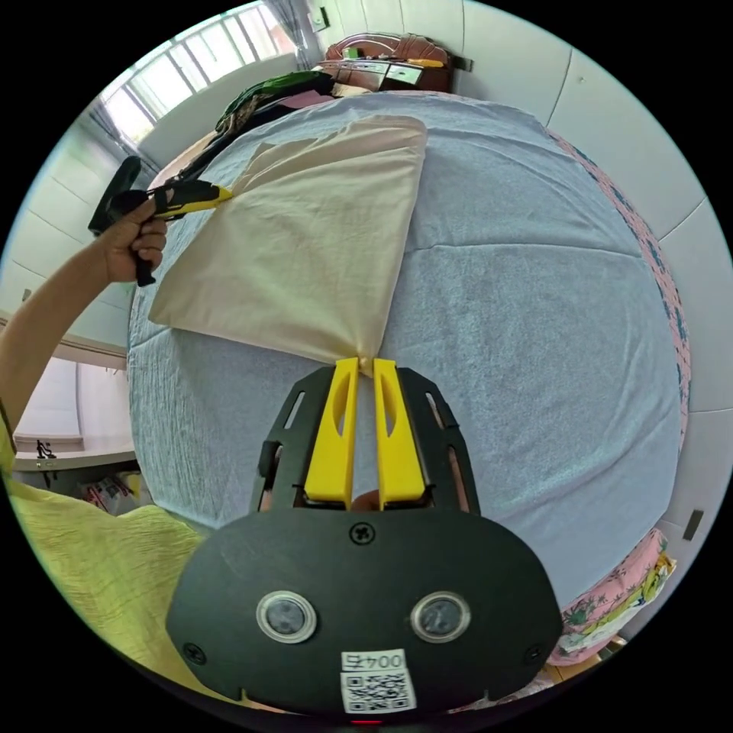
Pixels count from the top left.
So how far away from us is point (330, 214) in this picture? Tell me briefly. 19.0 centimetres, roughly.
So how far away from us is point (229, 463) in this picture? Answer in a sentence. The depth is 18.4 centimetres.
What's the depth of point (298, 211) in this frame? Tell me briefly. 19.5 centimetres.
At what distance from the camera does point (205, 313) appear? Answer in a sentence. I'd say 19.5 centimetres.
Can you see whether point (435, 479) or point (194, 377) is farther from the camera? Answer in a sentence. It's point (194, 377).
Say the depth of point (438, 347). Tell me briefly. Around 17.4 centimetres.
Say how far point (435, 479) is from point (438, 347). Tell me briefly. About 13.1 centimetres.
